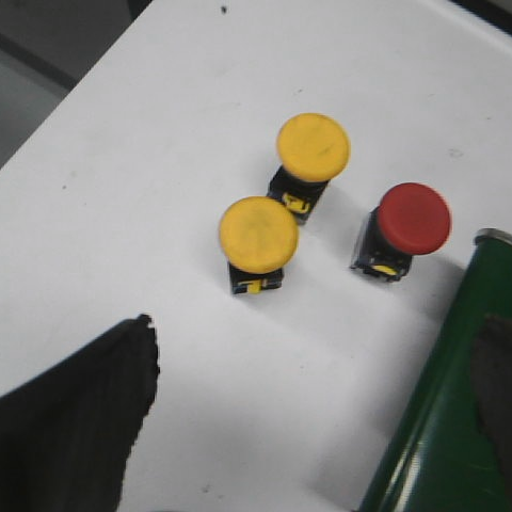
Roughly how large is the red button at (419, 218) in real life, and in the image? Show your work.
Actual size ≈ 3.7 cm
Endpoints: (378, 218), (450, 218)
Apparent size = 450 - 378 = 72 px
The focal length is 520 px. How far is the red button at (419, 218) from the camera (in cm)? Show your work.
Distance = focal length × actual size / apparent size = 520 × 3.7 / 72 = 26.7 cm
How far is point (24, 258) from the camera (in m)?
0.297
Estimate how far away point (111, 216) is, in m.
0.312
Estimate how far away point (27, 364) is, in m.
0.281
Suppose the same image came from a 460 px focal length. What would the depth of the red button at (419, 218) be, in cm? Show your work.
Distance = focal length × actual size / apparent size = 460 × 3.7 / 72 = 23.6 cm
